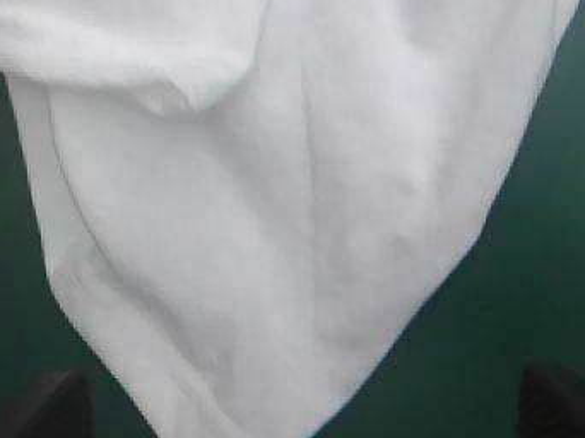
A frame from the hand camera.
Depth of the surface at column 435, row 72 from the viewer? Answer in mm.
About 217 millimetres
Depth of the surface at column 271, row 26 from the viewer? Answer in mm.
About 222 millimetres
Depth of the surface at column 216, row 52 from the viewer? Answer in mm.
About 227 millimetres
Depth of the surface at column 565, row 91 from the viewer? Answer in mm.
About 213 millimetres
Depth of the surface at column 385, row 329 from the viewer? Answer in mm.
About 224 millimetres
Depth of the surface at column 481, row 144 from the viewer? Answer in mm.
About 216 millimetres
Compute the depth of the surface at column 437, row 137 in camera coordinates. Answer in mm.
About 219 millimetres
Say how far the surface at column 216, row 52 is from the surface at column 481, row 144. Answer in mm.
About 74 millimetres
